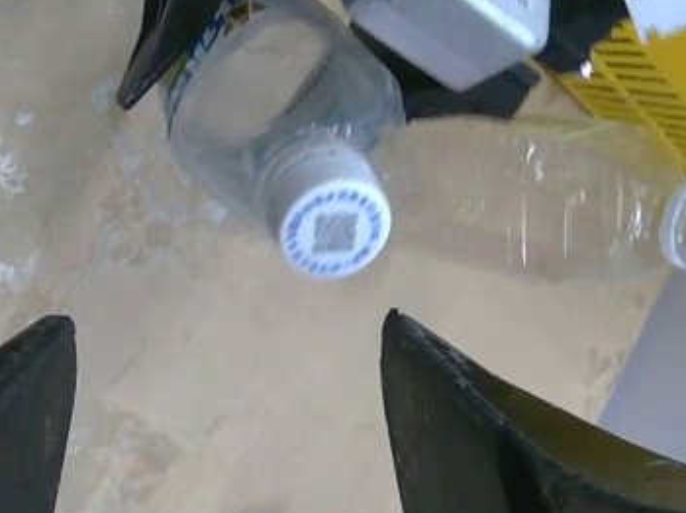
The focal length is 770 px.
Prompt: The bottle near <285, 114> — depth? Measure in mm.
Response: 222 millimetres from the camera.

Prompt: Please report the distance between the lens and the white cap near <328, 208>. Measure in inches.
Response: The camera is 7.3 inches from the white cap near <328, 208>.

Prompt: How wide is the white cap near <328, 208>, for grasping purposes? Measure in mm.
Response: Around 28 millimetres across.

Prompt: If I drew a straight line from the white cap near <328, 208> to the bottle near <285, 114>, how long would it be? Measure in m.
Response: 0.048 metres

